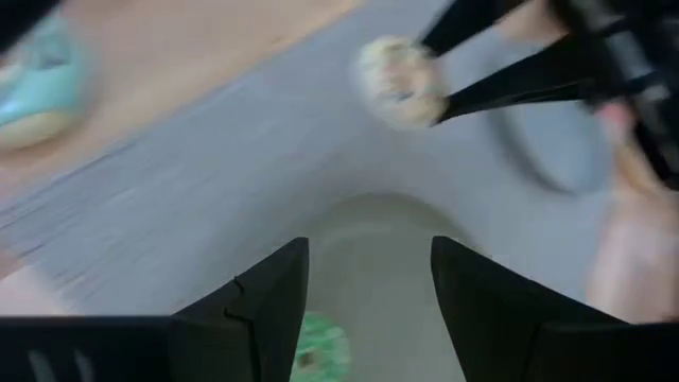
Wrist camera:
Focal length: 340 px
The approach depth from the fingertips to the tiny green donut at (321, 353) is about 5.4 cm.
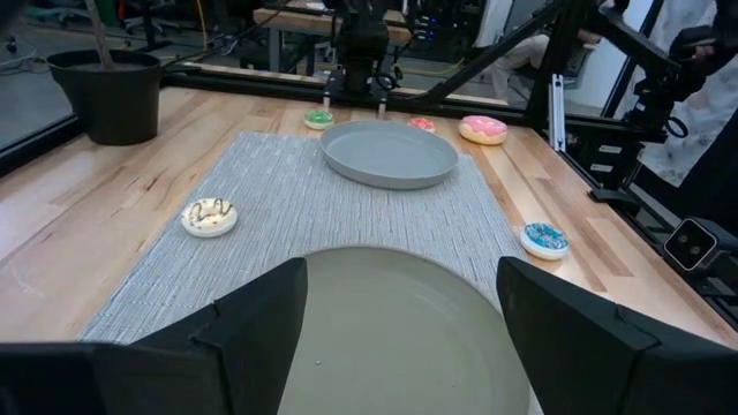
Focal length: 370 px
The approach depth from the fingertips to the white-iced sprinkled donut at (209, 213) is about 23.5 cm.
